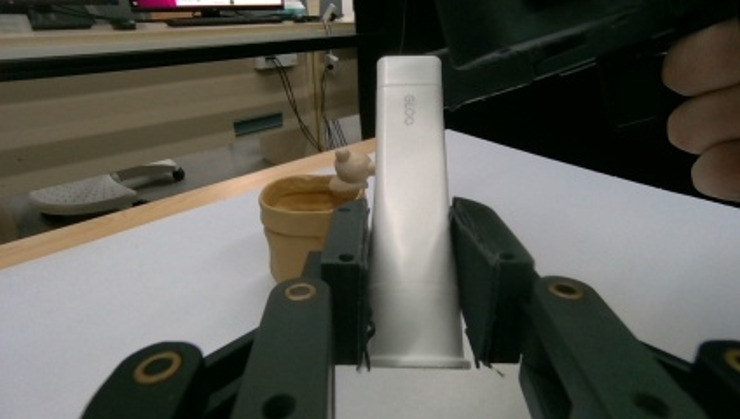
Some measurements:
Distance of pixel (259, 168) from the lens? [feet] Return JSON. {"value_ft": 7}
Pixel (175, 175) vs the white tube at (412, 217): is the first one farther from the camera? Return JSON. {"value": true}
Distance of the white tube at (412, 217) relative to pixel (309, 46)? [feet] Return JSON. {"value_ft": 4}
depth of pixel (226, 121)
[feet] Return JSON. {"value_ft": 5}
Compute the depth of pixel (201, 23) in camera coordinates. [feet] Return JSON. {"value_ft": 5}
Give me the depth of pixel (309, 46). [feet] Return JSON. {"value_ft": 4}
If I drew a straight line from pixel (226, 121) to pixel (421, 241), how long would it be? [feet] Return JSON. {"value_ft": 5}
